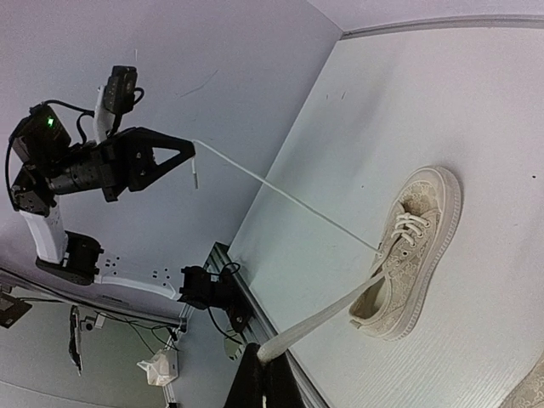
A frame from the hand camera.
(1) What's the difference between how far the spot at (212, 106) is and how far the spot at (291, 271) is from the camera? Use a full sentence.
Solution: The depth of the spot at (212, 106) exceeds that of the spot at (291, 271) by 11.8cm.
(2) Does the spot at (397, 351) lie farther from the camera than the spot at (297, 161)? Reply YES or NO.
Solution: NO
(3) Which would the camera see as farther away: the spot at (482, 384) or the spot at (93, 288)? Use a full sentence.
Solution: Checking the spot at (482, 384) against the spot at (93, 288), the farther from the camera turns out to be the spot at (93, 288).
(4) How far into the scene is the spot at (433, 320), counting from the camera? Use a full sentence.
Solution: By my estimate, the spot at (433, 320) is 31.7cm from the camera.
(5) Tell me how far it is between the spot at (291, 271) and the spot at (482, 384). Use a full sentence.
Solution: The spot at (482, 384) lies at a distance from the spot at (291, 271) of about 41.5cm.
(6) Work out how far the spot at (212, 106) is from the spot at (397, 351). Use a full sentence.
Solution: The real-world distance between the spot at (212, 106) and the spot at (397, 351) is approximately 66.1cm.
